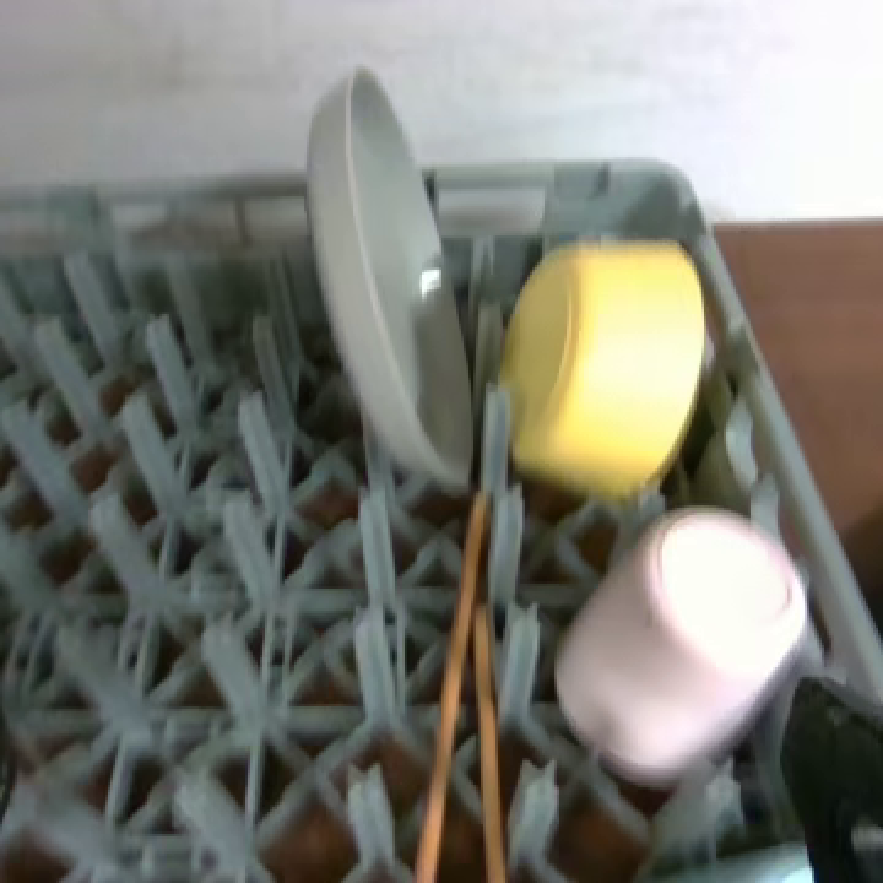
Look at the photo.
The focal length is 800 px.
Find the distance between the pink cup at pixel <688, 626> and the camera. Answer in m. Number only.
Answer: 0.254
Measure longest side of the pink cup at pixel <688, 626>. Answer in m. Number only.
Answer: 0.103
